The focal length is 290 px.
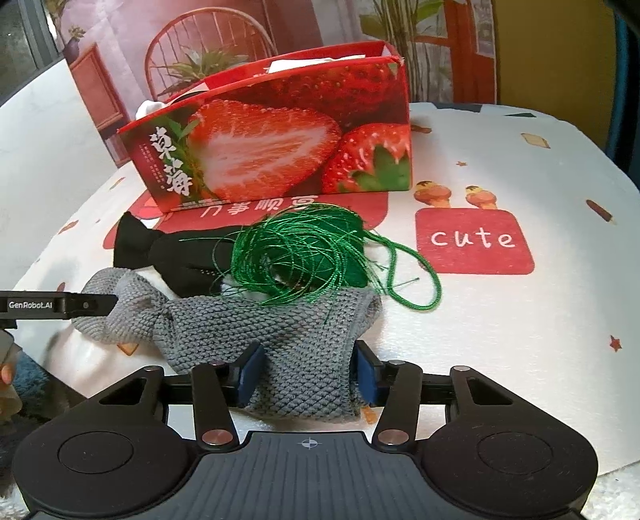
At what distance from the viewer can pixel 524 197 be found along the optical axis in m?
0.229

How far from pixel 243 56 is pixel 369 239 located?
0.655m

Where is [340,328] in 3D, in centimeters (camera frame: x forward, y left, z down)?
(15.1, -1.8, 2.5)

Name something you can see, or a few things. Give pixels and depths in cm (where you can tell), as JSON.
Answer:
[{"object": "grey cloth", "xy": [279, 336], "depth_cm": 15.8}, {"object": "black fabric", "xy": [168, 248], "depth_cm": 26.1}, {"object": "green thread", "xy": [303, 256]}]

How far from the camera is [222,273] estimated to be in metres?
0.220

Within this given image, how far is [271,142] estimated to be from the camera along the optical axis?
10.14 inches

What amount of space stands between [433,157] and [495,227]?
0.136 meters

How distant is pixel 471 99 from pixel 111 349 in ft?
2.581

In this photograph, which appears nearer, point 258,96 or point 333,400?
point 333,400

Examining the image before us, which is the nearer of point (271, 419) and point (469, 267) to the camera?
point (271, 419)

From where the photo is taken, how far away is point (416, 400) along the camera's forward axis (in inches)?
2.80

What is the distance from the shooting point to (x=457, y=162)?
0.953ft

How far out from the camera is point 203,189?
1.042 ft

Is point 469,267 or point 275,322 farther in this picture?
point 469,267

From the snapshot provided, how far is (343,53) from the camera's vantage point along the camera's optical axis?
0.344 meters

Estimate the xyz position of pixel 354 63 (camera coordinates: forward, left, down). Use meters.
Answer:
(0.185, -0.038, -0.168)

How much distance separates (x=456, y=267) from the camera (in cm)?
19.7

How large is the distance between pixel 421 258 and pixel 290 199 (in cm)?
15.2
